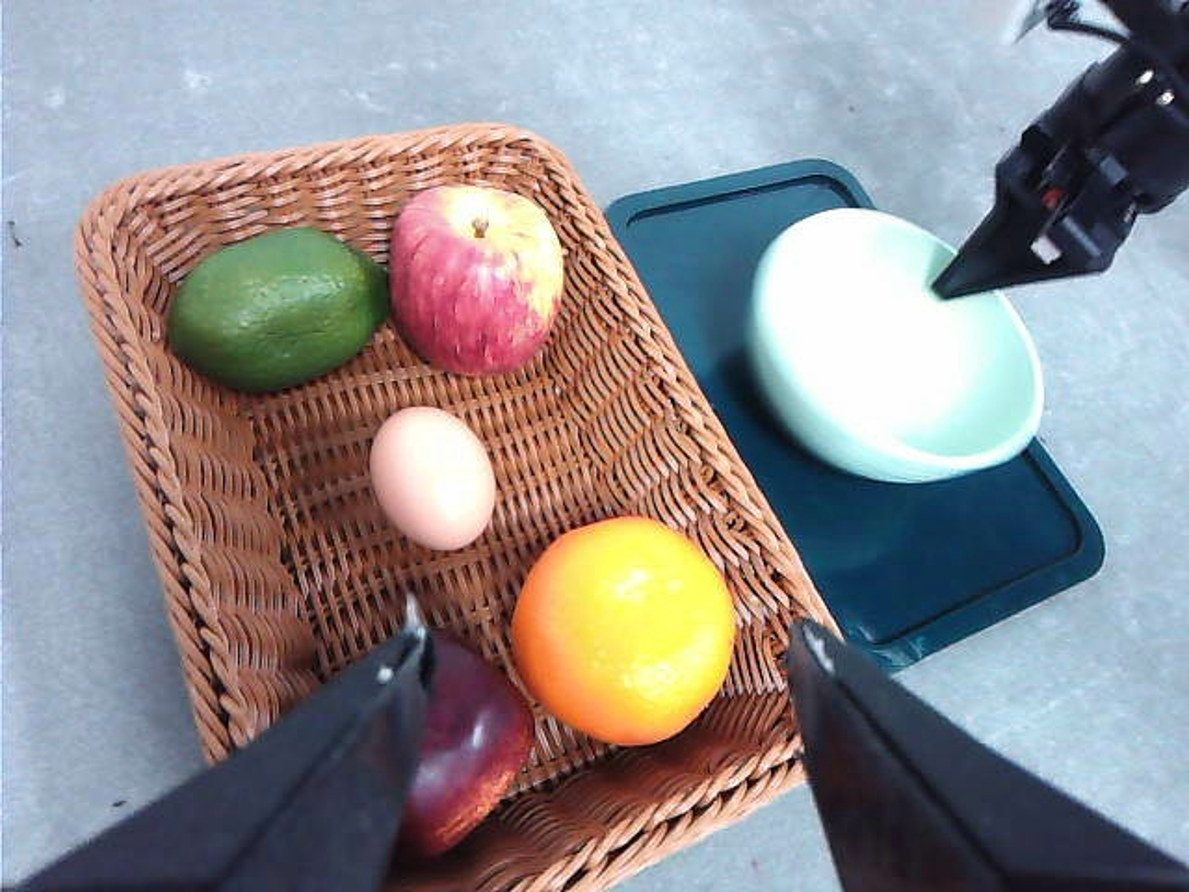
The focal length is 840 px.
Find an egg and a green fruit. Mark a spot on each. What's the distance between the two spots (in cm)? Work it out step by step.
Egg: at (431, 465), depth ≈ 30.7 cm
Green fruit: at (283, 305), depth ≈ 31.6 cm
Gap across the image ≈ 8.2 cm
Depth gap = 31.6 - 30.7 = 0.9 cm
Straight-line distance = √(gap across the image² + depth gap²) = √(8.2² + 0.9²) = 8.2 cm
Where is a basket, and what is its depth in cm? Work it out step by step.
Position in the image: (287, 575)
Opposite edges: (164, 585), (725, 438)
Span in the image = √((725 - 164)² + (585 - 438)²) = 580 px
Actual span ≈ 19.7 cm
Distance from the camera = focal length × actual span / span in the image = 840 × 19.7 / 580 = 28.5 cm
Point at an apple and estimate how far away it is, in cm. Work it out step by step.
Position in the image: (476, 249)
Opposite edges: (476, 186), (476, 374)
Span in the image = 374 - 186 = 188 px
Actual span ≈ 7.6 cm
Distance from the camera = focal length × actual span / span in the image = 840 × 7.6 / 188 = 34.0 cm
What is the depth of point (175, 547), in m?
0.266
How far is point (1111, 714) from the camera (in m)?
0.376
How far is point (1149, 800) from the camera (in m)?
0.361
